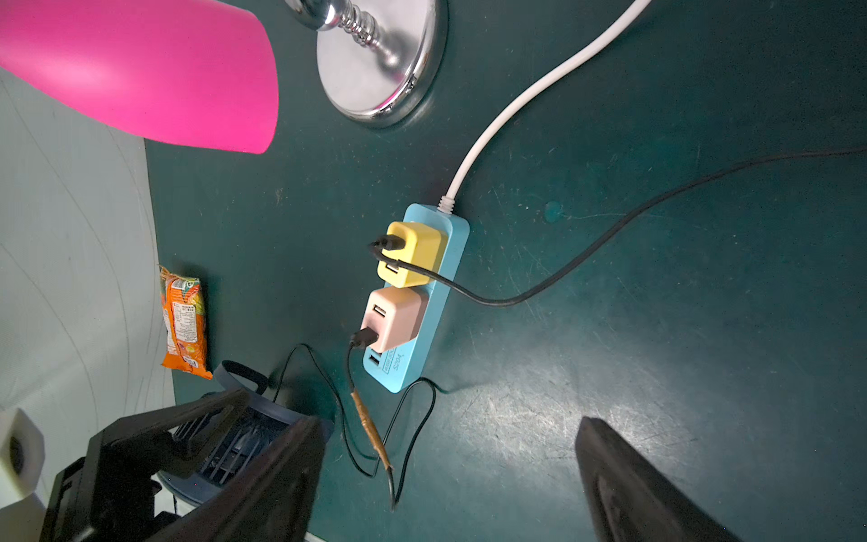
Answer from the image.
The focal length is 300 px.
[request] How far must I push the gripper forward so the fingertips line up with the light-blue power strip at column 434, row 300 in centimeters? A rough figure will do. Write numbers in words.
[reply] sixteen centimetres
